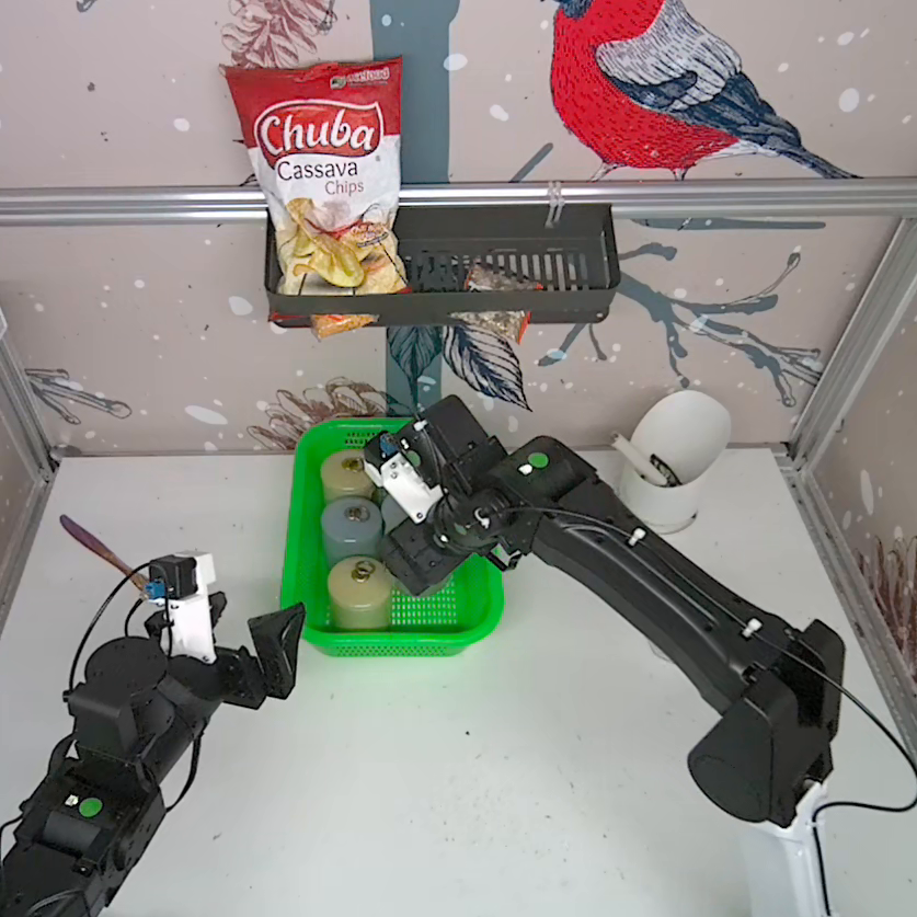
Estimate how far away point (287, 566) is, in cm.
97.8
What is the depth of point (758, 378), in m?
1.204
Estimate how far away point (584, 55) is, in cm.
86.4
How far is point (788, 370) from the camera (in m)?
1.202
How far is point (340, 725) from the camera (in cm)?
94.5
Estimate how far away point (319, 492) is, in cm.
109.3
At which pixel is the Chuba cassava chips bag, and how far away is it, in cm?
(324, 136), 82.5 cm
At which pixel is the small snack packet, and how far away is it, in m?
(514, 324), 0.910 m
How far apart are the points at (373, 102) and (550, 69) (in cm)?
21.1
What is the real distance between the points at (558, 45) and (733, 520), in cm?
66.9
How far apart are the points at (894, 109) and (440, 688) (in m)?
0.842
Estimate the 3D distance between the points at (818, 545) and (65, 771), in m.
1.025
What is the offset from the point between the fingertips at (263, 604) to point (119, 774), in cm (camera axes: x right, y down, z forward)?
-7.7, 10.4, -18.1
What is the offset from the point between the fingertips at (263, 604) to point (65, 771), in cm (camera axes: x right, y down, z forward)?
-12.3, 10.7, -16.6
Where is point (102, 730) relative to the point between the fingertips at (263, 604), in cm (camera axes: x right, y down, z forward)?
-7.9, 6.4, -21.2
